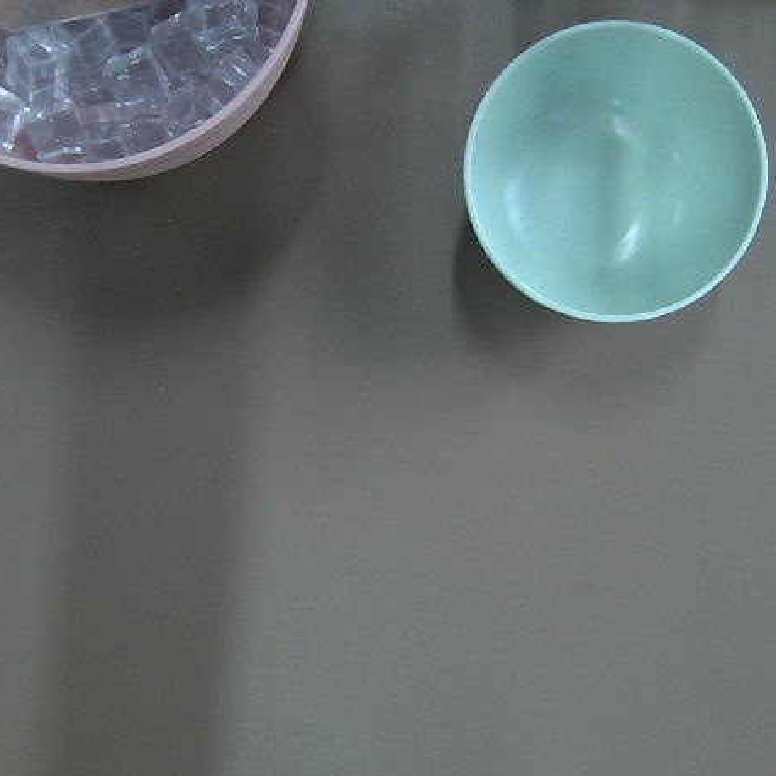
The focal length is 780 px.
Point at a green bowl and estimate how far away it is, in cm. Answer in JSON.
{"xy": [615, 165], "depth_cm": 40.0}
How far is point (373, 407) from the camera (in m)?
0.408
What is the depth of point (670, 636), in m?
0.407
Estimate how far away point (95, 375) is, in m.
0.407
